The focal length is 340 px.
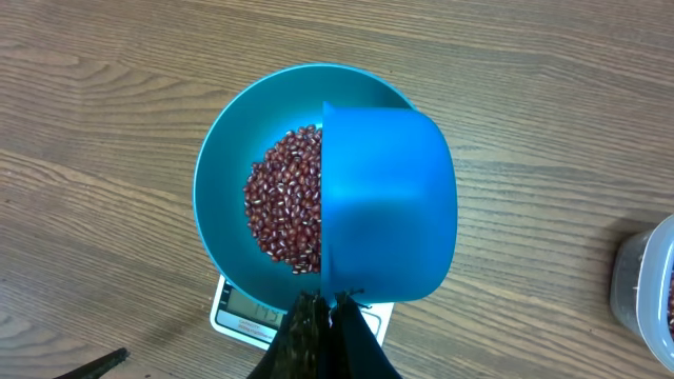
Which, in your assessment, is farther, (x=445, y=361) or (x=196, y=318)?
(x=196, y=318)

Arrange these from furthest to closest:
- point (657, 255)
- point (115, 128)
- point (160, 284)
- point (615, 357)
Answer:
point (115, 128)
point (160, 284)
point (615, 357)
point (657, 255)

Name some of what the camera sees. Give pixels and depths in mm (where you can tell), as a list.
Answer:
- small blue scoop [389, 200]
- beans [284, 205]: 267 mm
- bowl [220, 211]: 254 mm
- tub [643, 284]: 224 mm

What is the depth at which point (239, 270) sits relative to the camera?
23.8 centimetres

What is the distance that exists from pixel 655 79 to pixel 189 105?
0.442 meters

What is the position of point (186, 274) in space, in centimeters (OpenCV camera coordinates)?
(-14.4, 8.5, 33.2)

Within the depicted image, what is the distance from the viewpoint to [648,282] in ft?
0.728

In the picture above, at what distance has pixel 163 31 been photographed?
374 mm

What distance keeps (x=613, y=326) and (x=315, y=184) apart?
27.2cm

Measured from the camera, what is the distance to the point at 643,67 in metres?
0.305

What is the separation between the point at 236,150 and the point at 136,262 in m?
0.177

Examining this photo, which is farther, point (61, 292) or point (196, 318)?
point (61, 292)

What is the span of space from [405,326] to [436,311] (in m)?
0.030

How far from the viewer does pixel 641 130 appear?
0.976ft

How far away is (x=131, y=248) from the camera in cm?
34.3

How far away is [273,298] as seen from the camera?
228 mm

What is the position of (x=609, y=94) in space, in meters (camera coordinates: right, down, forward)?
(0.248, -0.084, 0.305)

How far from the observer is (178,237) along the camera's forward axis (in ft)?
1.110
